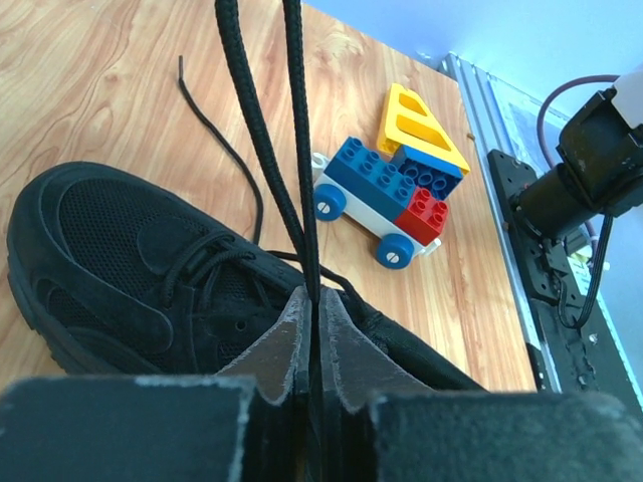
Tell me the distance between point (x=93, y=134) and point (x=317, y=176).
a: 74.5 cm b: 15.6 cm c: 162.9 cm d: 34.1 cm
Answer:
b
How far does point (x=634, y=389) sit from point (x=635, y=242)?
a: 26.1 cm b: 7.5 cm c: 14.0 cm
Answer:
a
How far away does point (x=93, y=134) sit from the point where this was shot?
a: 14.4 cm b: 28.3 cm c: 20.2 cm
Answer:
b
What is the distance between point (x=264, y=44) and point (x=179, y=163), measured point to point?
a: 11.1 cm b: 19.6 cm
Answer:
b
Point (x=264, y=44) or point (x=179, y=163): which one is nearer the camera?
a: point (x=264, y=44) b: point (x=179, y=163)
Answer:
b
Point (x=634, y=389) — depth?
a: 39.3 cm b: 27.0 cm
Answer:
a
